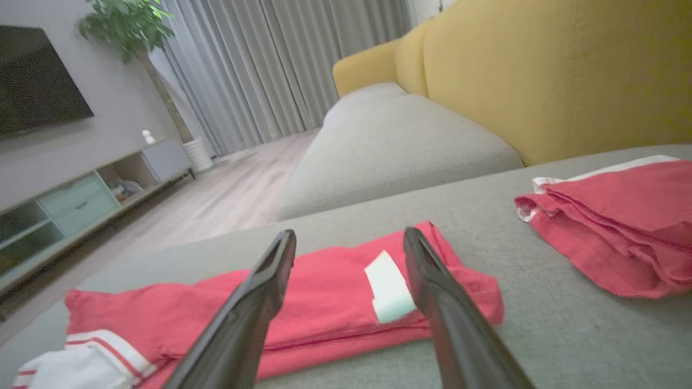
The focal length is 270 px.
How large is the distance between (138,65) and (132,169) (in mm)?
1354

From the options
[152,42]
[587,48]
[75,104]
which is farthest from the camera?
[152,42]

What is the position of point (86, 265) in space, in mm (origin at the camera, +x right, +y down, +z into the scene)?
(-1669, 313, 1650)

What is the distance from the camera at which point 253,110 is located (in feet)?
11.895

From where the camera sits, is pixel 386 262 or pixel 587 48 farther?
pixel 587 48

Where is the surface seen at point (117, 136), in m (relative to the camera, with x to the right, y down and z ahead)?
(-2.173, -0.755, 2.465)

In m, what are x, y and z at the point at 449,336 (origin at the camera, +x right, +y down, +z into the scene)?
(0.027, 0.031, 0.068)

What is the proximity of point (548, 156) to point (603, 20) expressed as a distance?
0.220 m

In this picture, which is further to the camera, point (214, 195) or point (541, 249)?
point (214, 195)

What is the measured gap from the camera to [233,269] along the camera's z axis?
33.3cm

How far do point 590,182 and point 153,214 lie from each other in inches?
106.23

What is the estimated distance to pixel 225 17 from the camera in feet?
10.225

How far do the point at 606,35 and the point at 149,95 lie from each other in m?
3.792

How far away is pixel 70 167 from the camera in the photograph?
6.678ft

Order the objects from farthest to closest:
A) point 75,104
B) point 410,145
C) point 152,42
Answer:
point 152,42, point 75,104, point 410,145

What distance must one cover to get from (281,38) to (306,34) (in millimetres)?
309

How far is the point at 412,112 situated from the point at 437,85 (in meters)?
0.409

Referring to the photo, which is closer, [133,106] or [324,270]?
[324,270]

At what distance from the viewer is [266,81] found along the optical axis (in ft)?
11.309

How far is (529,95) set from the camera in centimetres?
50.0

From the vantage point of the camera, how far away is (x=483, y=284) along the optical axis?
0.165 metres

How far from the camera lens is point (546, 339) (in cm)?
15.8

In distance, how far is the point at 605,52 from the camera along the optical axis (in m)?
0.375
